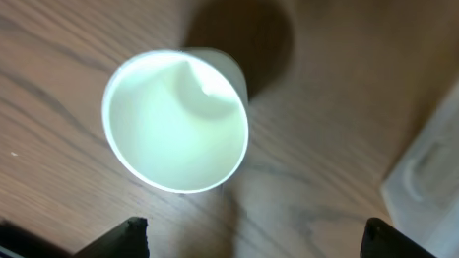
Question for the scene: gripper goes 30 centimeters ahead in its facing direction — is the white cup at pixel (176,121) still beyond it? True or false? False.
In this picture, the white cup at pixel (176,121) is left of the gripper or right? left
